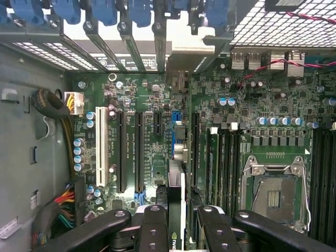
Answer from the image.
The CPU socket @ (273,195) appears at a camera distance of 240 millimeters.
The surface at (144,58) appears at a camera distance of 178 millimeters.
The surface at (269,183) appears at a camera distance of 239 millimeters.
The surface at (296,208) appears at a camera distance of 241 millimeters.
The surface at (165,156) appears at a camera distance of 236 millimeters.
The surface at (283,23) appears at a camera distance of 146 millimeters.
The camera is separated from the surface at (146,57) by 175 millimeters.
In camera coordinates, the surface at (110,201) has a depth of 237 millimeters.
